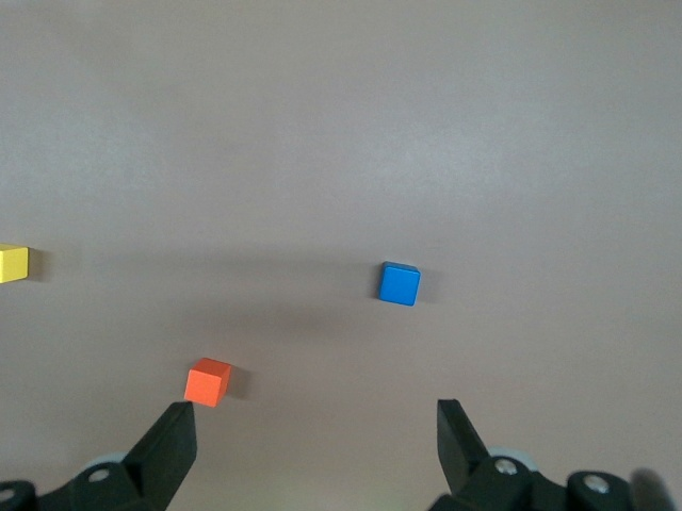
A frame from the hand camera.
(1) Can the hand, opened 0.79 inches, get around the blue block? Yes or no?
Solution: no
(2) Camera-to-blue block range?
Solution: ~22.6 inches
